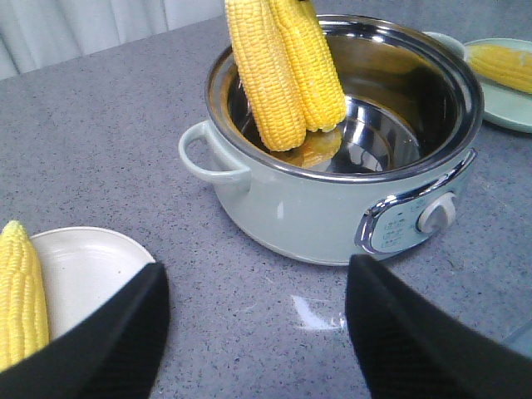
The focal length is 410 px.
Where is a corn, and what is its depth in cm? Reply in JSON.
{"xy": [504, 66], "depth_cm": 52.5}
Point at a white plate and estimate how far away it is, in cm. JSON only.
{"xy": [87, 262], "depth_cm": 39.1}
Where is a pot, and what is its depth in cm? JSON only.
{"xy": [377, 199], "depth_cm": 29.7}
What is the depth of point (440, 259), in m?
0.394
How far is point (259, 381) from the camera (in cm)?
32.7
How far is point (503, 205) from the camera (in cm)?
43.5
